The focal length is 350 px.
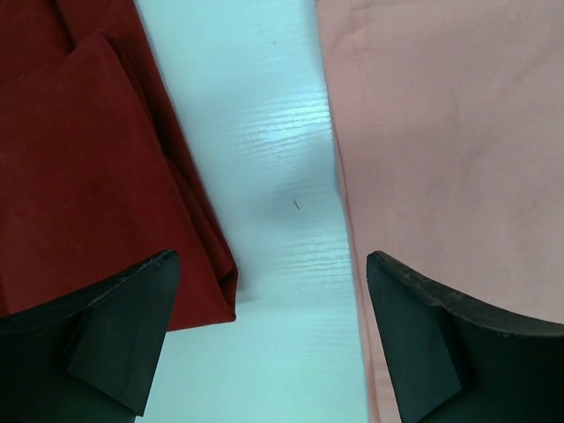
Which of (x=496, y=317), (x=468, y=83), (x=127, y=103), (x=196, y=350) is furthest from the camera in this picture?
(x=196, y=350)

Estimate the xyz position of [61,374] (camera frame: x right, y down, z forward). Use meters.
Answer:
(-0.048, 0.034, 0.073)

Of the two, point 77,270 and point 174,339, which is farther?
point 174,339

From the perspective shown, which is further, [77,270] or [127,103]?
[77,270]

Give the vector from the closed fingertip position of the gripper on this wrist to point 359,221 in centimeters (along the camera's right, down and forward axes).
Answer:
(5.1, -1.3, 5.6)

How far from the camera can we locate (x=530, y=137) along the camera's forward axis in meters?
0.170

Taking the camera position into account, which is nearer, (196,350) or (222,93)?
(222,93)

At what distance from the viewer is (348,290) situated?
221 millimetres

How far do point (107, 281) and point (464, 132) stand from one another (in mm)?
176

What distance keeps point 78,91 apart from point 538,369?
23.1 cm

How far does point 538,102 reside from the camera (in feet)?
0.542

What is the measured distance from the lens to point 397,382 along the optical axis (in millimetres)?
110

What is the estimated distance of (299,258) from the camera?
0.223 meters

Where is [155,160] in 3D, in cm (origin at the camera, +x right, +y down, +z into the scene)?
(-7.6, -3.3, 20.2)

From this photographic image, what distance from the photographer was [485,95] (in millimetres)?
170

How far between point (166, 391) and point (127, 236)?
0.510ft

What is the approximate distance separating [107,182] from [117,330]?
0.456ft

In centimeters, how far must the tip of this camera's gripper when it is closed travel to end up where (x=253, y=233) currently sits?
7.9

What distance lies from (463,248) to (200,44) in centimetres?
19.2

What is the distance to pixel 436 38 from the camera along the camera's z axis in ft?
0.555

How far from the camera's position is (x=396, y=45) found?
0.175 meters

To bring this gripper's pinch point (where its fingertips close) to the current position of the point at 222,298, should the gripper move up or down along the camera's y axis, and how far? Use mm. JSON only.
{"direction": "down", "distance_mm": 36}

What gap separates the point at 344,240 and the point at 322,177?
4.1 centimetres

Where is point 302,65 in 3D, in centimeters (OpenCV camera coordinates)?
(1.0, -8.3, 19.0)

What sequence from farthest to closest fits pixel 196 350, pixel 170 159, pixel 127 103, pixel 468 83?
pixel 196 350 → pixel 170 159 → pixel 127 103 → pixel 468 83

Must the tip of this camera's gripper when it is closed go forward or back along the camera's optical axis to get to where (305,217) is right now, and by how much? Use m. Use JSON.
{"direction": "forward", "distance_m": 0.065}

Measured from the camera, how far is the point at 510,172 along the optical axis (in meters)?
0.177
